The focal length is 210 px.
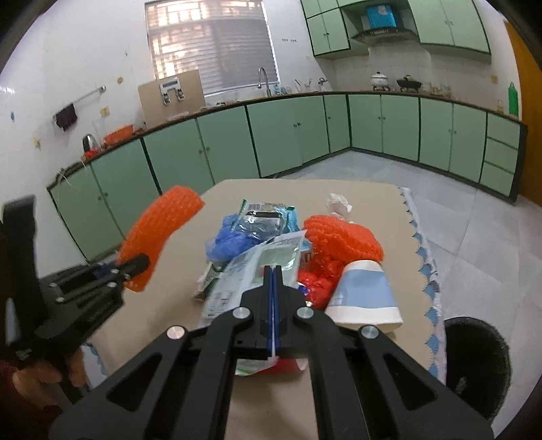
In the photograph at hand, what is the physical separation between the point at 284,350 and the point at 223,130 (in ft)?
5.513

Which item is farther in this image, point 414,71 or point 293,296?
point 414,71

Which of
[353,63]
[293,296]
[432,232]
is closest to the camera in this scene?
[293,296]

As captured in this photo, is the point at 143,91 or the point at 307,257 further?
the point at 143,91

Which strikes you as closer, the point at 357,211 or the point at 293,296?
the point at 293,296

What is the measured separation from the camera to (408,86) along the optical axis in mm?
1493

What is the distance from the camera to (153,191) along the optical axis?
1.383 metres

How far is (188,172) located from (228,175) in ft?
1.132

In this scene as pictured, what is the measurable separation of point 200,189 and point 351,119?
191.1 cm

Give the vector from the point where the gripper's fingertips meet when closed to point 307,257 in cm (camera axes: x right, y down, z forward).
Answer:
(4.4, 1.0, 12.9)

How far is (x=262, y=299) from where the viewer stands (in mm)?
94

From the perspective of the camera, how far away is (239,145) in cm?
162.9

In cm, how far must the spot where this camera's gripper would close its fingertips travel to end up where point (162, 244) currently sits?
13.0

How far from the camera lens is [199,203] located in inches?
8.24

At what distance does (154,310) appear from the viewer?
0.257 metres

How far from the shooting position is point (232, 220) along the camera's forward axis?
0.327 m

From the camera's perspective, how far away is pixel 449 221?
97.3 centimetres

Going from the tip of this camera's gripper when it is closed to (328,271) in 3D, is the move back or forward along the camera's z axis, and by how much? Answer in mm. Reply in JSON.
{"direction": "forward", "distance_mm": 96}

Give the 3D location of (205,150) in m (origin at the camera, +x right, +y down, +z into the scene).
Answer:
(-0.522, -0.554, 1.499)

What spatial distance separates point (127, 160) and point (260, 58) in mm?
1809

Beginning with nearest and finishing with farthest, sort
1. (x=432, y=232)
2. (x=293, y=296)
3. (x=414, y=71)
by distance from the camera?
(x=293, y=296), (x=432, y=232), (x=414, y=71)

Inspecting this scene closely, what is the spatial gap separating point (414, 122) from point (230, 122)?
5.747ft

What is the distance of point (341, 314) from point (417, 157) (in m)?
2.204

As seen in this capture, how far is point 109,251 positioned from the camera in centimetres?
130.3

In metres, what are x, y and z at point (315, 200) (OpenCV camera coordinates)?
(0.095, -0.046, 0.449)

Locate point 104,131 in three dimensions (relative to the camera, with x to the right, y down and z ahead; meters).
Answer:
(-1.537, -0.819, 1.294)

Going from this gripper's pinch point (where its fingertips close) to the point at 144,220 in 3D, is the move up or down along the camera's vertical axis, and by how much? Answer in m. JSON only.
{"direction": "up", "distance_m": 0.038}
